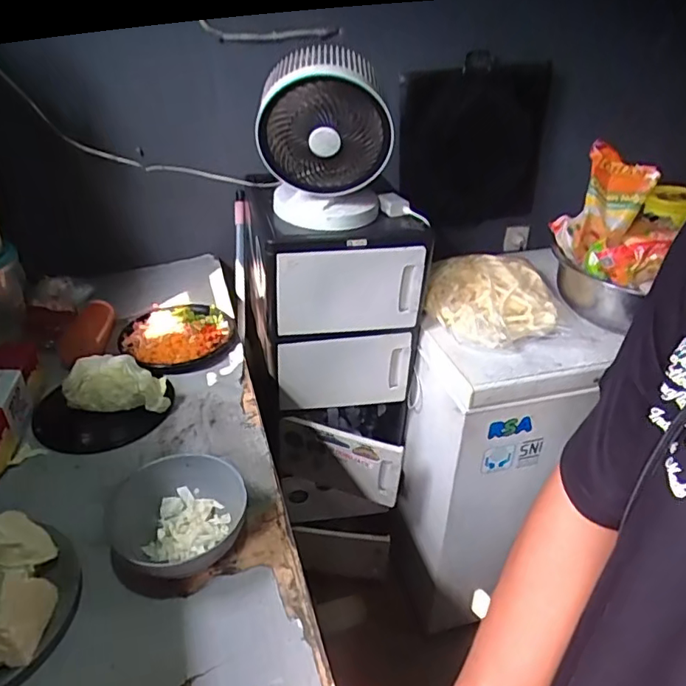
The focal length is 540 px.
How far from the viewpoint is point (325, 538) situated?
149.3cm

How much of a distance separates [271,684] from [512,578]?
289 millimetres

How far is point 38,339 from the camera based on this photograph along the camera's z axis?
1114 mm

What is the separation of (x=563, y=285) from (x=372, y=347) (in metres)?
0.498

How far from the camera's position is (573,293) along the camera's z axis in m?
1.249

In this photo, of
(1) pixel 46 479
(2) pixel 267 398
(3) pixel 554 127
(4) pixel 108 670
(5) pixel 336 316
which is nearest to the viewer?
(4) pixel 108 670

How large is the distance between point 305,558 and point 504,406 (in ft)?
2.479

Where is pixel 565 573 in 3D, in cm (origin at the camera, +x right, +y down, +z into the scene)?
(17.6, 18.2, 42.7)

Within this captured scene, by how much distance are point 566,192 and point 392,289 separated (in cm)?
101.5

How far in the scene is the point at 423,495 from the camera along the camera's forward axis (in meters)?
1.341

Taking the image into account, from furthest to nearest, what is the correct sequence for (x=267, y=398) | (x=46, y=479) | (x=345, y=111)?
(x=267, y=398) > (x=345, y=111) > (x=46, y=479)

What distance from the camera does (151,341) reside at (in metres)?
1.065

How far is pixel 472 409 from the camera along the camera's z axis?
1050mm

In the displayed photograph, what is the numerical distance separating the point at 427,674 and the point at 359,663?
0.186 m

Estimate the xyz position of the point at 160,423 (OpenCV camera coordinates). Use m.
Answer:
(-0.301, 0.133, 0.889)

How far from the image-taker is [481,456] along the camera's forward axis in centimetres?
113.8

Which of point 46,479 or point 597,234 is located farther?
point 597,234

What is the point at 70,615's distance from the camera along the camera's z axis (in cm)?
61.4

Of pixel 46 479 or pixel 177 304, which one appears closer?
pixel 46 479

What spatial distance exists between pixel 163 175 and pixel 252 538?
3.016 ft

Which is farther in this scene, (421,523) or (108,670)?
(421,523)

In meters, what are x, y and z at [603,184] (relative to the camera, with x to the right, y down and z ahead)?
(0.593, -0.360, 1.226)

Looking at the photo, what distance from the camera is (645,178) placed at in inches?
47.58
